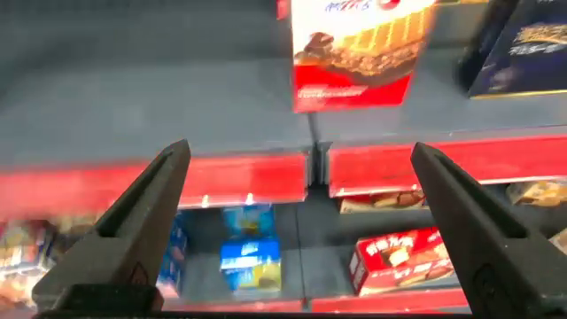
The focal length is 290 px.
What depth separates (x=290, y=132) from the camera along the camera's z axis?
0.229 m

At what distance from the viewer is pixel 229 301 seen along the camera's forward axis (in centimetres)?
49.8

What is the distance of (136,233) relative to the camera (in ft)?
0.255

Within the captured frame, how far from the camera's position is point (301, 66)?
0.693 ft

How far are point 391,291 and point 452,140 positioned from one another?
38.2cm

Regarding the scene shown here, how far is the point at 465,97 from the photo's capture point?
24.6 cm

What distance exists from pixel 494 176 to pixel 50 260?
0.579m

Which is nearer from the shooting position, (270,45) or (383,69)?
(383,69)

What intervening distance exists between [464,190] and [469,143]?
148mm

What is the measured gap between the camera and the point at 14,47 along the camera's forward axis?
0.331m

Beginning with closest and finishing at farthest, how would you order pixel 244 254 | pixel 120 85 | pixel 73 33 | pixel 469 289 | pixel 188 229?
1. pixel 469 289
2. pixel 120 85
3. pixel 73 33
4. pixel 244 254
5. pixel 188 229

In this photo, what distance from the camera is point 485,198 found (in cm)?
8.8

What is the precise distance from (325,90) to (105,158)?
176mm

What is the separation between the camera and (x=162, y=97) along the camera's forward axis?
262mm

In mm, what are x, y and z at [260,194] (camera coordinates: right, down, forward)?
(-17, 29, 232)

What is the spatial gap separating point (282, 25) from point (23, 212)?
12.20 inches

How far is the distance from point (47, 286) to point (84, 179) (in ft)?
0.610

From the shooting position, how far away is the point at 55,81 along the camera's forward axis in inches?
11.21

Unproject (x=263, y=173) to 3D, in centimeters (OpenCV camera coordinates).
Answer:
(-1.4, 1.1, 22.2)

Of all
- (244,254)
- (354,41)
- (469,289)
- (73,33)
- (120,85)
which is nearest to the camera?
(469,289)

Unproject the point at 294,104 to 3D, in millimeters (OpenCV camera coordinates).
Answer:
(11, -45, 237)

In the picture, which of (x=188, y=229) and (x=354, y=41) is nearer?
(x=354, y=41)
